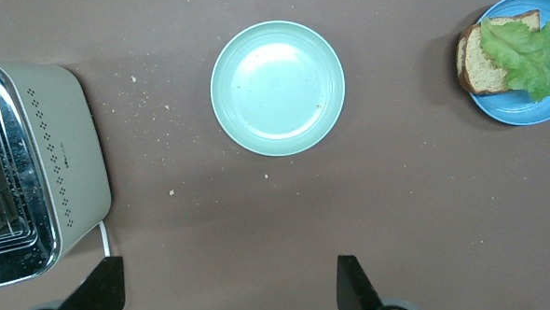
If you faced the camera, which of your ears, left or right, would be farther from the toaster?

left

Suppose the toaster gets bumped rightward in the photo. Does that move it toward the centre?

yes

